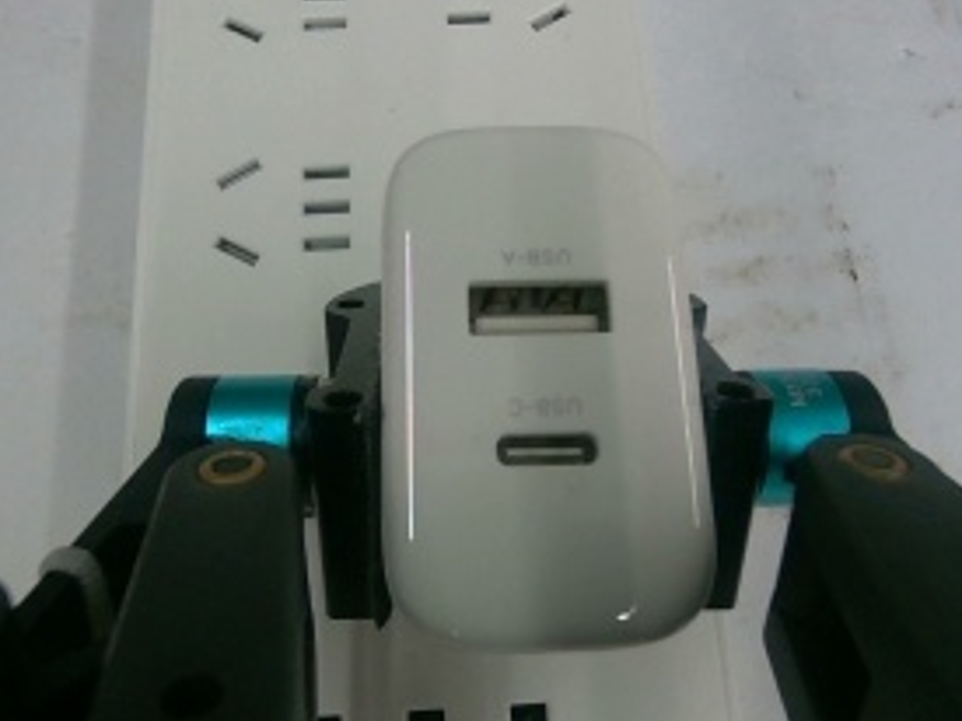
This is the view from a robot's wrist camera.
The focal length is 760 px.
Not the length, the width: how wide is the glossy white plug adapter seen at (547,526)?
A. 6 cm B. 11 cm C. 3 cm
C

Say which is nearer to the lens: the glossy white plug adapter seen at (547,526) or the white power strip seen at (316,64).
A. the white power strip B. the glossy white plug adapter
B

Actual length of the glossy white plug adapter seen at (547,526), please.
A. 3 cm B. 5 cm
B

